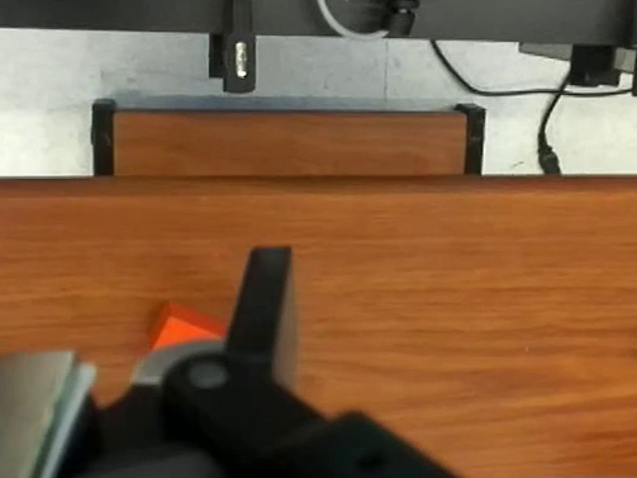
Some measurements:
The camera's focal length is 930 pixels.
**Let me know the depth of the spot at (167, 164). I need it in inches. Number only.**
48.3

**Distance of the spot at (548, 403) from camera < 10 in?**
Nope.

**What is the distance between the spot at (212, 236) and the spot at (414, 102), measured point to point, in inches? Number only.**
31.8

**Please tell me the depth of the spot at (226, 440) as seen from the camera. I need it in inches. Number only.**
4.1

**Depth estimate for the spot at (310, 364), please. I need it in inches. Number only.**
22.7

**What is the true 3D distance from the spot at (310, 364) to the spot at (548, 403), in inches? Number only.**
6.4

**Which is further off, the spot at (212, 236) or the spot at (414, 102)?**
spot at (414, 102)

**Now find how far the spot at (101, 293) is from the spot at (167, 164). I need it in inches. Number only.**
27.3

